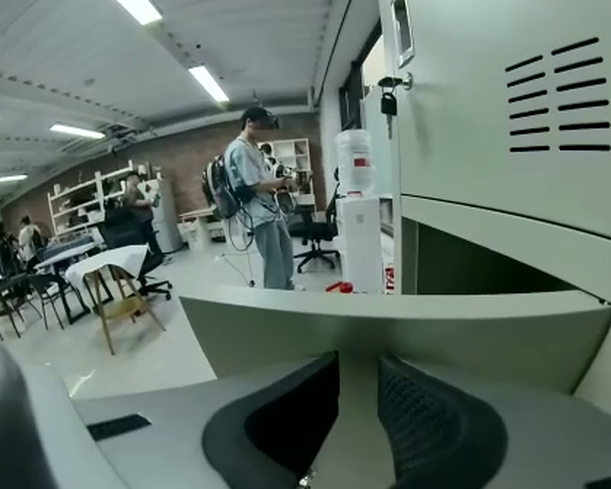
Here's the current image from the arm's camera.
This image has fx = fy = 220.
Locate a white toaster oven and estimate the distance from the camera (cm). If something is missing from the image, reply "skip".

skip

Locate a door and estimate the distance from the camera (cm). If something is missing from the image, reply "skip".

(394, 324), 9.9 centimeters

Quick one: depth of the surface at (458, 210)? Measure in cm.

~16.4 centimeters

